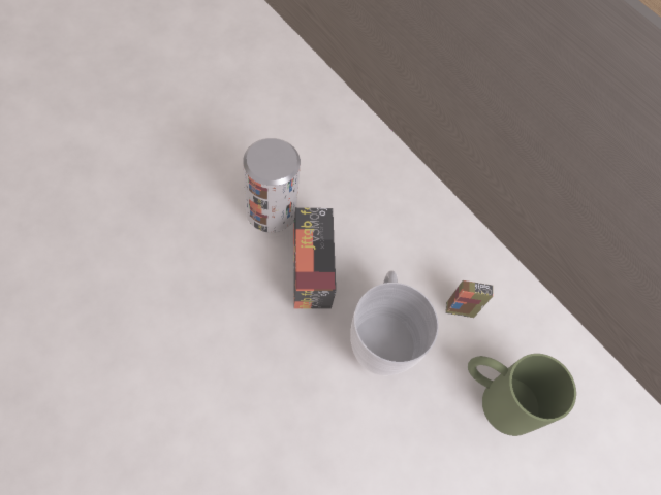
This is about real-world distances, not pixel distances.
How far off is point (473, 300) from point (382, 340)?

~11.9 centimeters

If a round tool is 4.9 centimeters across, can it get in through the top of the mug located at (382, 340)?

yes

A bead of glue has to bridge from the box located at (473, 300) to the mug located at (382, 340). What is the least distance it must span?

~4.5 centimeters

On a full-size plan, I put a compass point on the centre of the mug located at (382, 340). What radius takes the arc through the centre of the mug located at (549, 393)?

~16.5 centimeters

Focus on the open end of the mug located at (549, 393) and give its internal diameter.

~6.7 centimeters

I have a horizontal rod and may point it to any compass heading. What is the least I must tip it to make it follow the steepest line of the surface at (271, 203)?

~90 deg

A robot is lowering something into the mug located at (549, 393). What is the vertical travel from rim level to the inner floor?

~9.0 centimeters

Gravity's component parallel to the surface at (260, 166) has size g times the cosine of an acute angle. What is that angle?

~90 deg

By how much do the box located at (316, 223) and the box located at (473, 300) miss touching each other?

~14.4 centimeters

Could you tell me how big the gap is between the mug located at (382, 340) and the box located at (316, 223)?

~3.1 centimeters

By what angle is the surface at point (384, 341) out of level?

~0 deg

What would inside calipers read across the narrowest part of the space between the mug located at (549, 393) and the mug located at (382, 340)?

~4.8 centimeters

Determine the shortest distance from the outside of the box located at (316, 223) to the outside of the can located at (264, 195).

~0.7 centimeters

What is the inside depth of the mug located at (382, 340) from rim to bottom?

~8.1 centimeters

